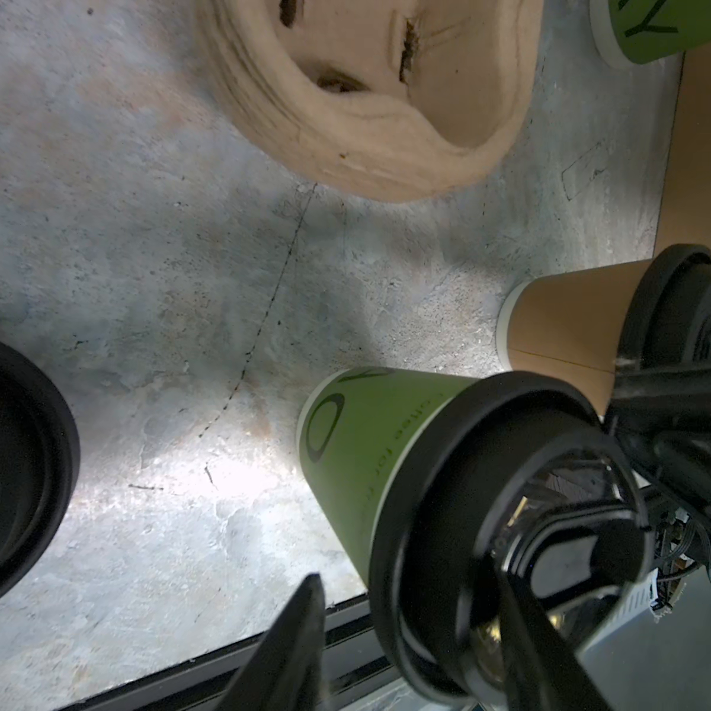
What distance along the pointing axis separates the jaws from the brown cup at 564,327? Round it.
Around 12 centimeters forward.
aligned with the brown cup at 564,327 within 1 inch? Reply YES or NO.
NO
